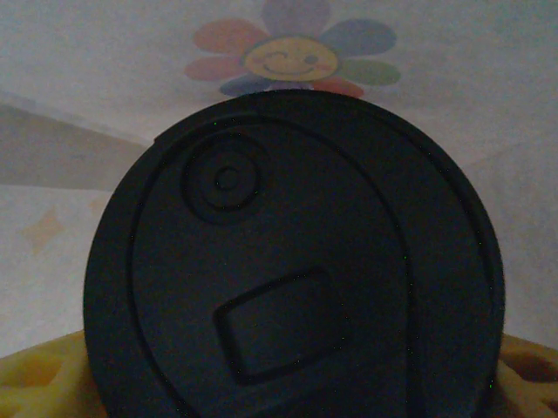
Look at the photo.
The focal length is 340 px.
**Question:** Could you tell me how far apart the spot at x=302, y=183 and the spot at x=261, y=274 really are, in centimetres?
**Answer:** Just about 2.0 cm.

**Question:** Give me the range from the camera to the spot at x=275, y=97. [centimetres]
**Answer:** It's 7.6 cm away.

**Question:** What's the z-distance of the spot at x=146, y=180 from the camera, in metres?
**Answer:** It's roughly 0.074 m from the lens.

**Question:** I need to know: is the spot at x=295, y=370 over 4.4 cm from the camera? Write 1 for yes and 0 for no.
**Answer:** 1

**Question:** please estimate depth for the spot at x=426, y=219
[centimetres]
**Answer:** About 6.5 cm.

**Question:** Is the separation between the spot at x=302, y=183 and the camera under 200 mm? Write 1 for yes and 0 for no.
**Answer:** 1

